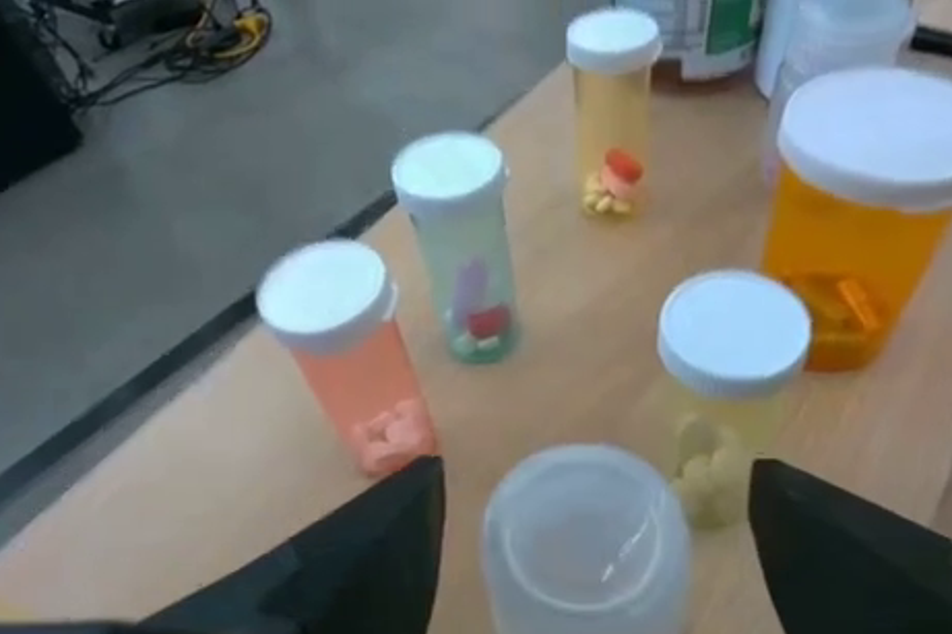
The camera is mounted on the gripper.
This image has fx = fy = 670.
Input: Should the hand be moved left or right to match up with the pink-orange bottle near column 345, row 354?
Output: left
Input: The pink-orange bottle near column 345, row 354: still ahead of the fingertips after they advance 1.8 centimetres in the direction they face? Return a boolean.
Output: true
